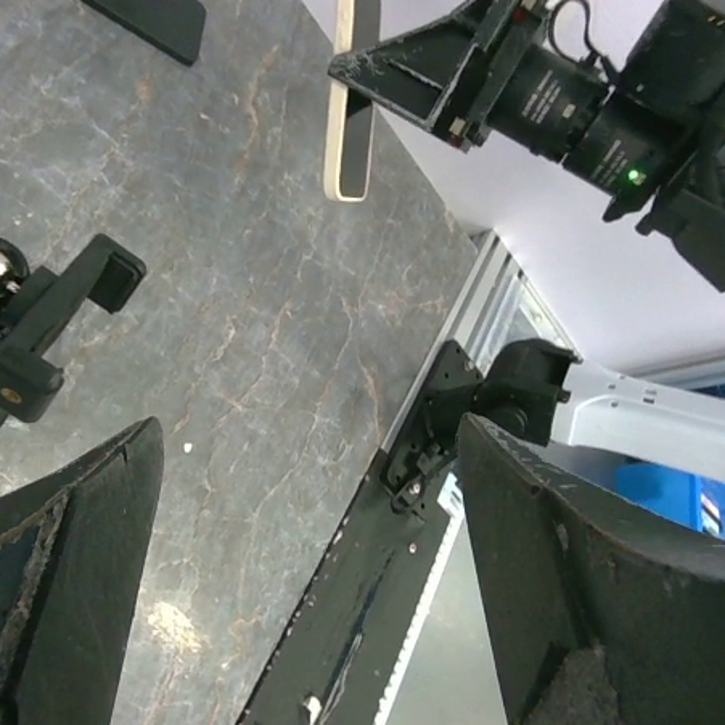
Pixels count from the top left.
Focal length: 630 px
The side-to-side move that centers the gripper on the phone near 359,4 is 0.03 meters to the right.
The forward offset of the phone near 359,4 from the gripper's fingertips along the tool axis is 0.37 meters.
